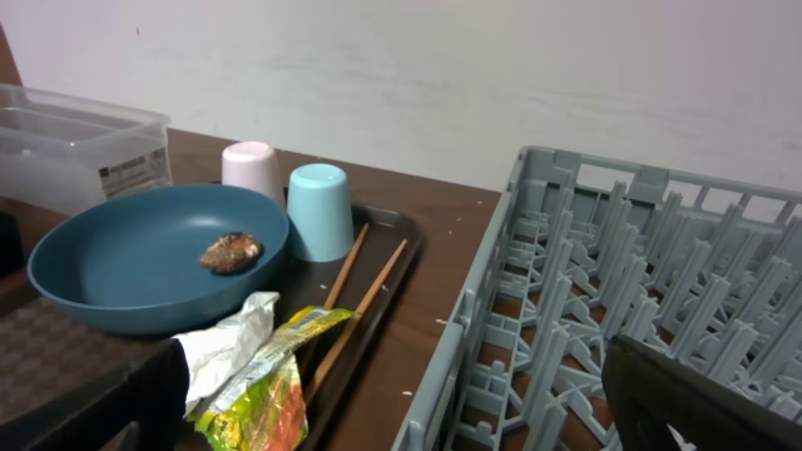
<question>Does hugging the left side of the frame give less or more clearance from the white tissue at pixel (221, 346) than hugging the right side?</question>
<answer>less</answer>
<question>In a 1x2 grid whose cells are indexed by increasing x, which cell contains the large dark blue plate at pixel (115, 268), column 0 or column 1?</question>
<answer>column 0</answer>
